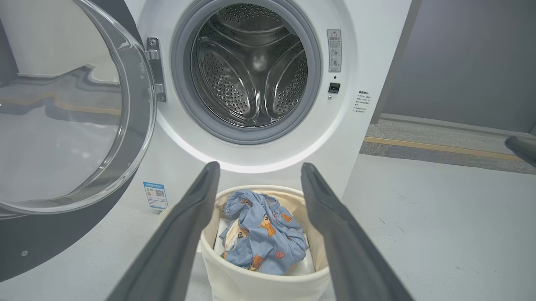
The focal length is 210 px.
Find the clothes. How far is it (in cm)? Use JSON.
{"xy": [264, 233], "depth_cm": 44.1}
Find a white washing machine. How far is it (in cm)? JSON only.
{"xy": [356, 137], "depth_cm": 49.8}
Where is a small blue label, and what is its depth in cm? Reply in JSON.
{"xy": [155, 195], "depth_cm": 66.9}
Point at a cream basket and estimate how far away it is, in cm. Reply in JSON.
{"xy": [259, 288], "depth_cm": 37.7}
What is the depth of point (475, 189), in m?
1.011
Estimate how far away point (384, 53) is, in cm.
40.3
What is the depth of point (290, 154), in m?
0.558
